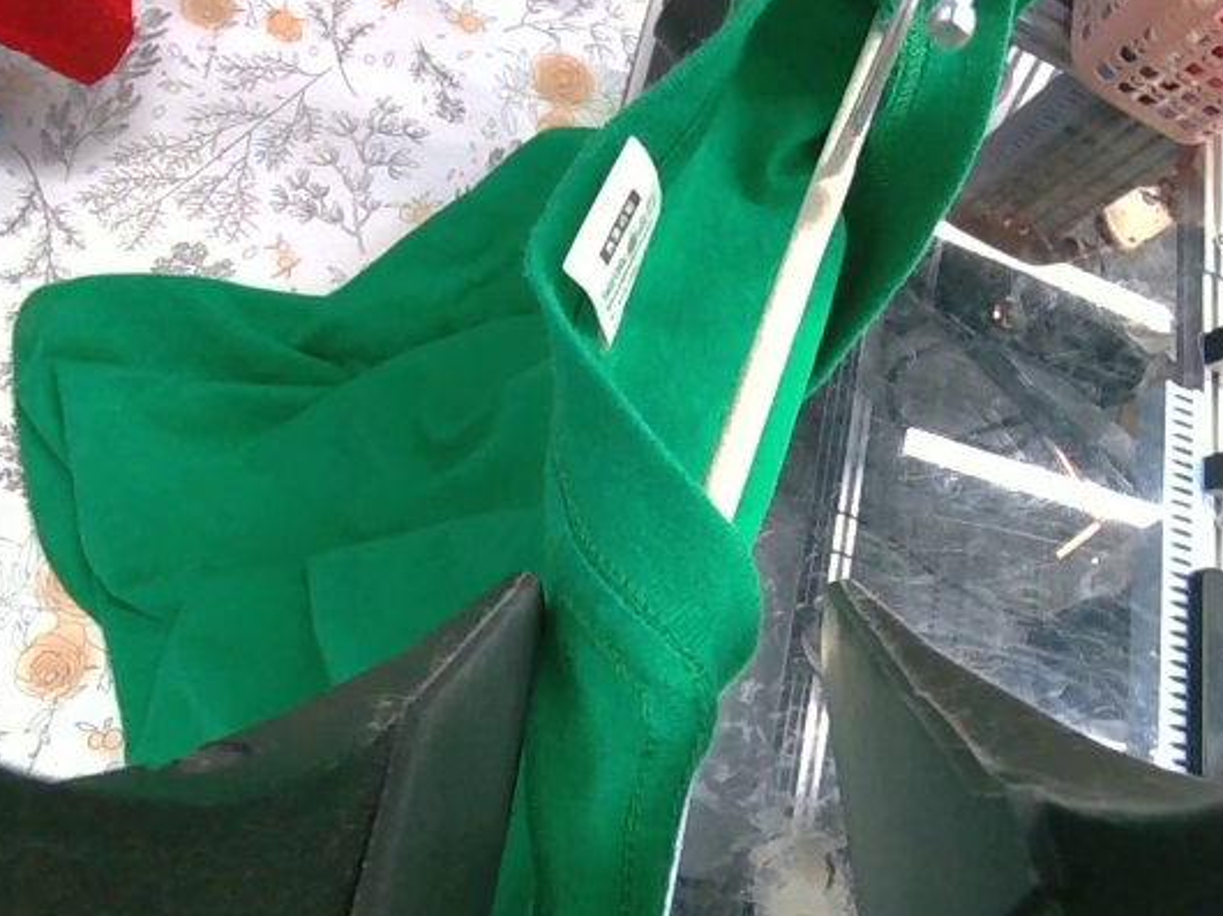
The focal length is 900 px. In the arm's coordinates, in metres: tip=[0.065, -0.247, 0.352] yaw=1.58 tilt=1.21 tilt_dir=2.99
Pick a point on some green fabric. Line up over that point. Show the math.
Green fabric: at (278, 483)
Going straight down, the gripper lands at: (668, 585)
Offset right in the image ≈ -0.079 m
Offset up in the image ≈ 0.101 m
Image right, in the arm's axes = (cos(yaw), sin(yaw)) = (cos(1.58), sin(1.58)) = (-0.009, 1.000)
Image up, in the arm's axes = (-sin(yaw), cos(yaw)) = (-1.000, -0.009)
Move = offset right · image right + offset up · image up = -0.079 · (-0.009, 1.000) + 0.101 · (-1.000, -0.009) = (-0.100, -0.080) m
Goal = tip + move = (0.065, -0.247) + (-0.100, -0.080) = (-0.035, -0.327) m
Distance to move = √((-0.100)² + (-0.080)²) = 0.128 m
Lined up before moving (within 0.02 m)? 0.128 ≥ 0.02, so no
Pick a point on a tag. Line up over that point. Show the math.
Tag: at (605, 254)
Going straight down, the gripper lands at: (668, 585)
Offset right in the image ≈ -0.010 m
Offset up in the image ≈ 0.062 m
Image right, in the arm's axes = (cos(yaw), sin(yaw)) = (cos(1.58), sin(1.58)) = (-0.009, 1.000)
Image up, in the arm's axes = (-sin(yaw), cos(yaw)) = (-1.000, -0.009)
Move = offset right · image right + offset up · image up = -0.010 · (-0.009, 1.000) + 0.062 · (-1.000, -0.009) = (-0.062, -0.011) m
Goal = tip + move = (0.065, -0.247) + (-0.062, -0.011) = (0.003, -0.258) m
Distance to move = √((-0.062)² + (-0.011)²) = 0.063 m
Lined up before moving (within 0.02 m)? 0.063 ≥ 0.02, so no
